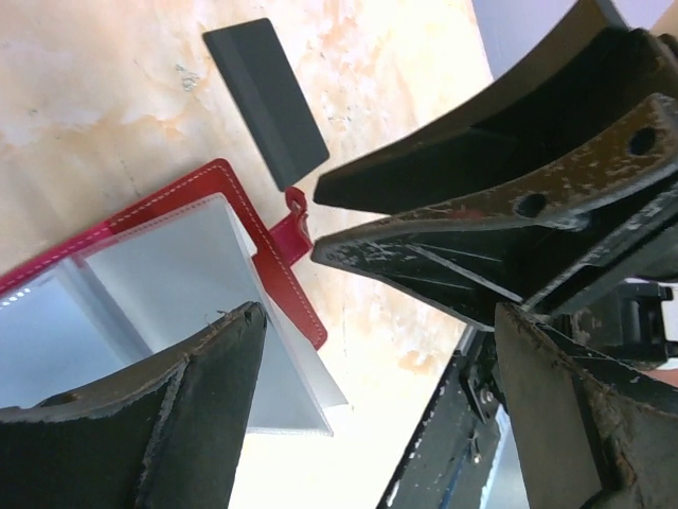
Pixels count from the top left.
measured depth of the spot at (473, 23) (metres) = 0.522
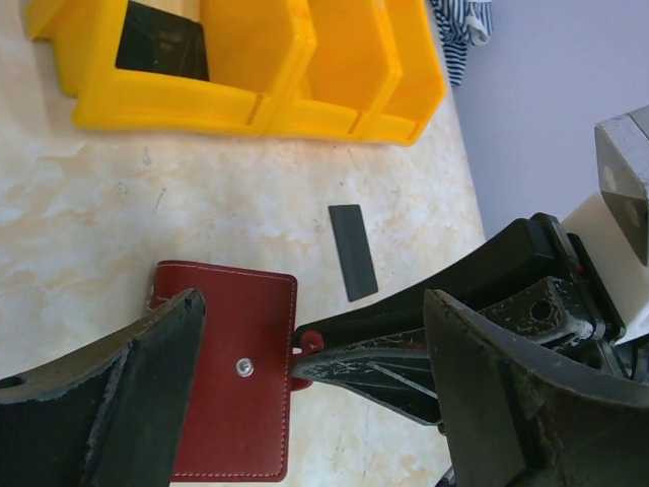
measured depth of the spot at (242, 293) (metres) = 0.225
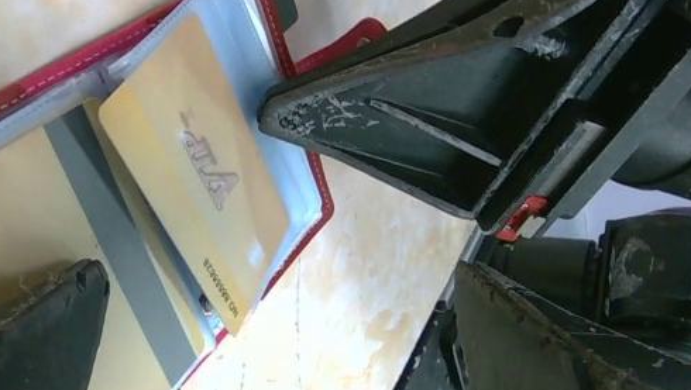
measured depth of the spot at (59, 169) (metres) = 0.137
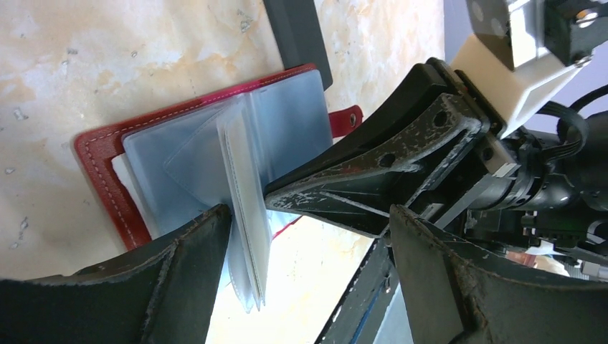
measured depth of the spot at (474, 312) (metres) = 0.073
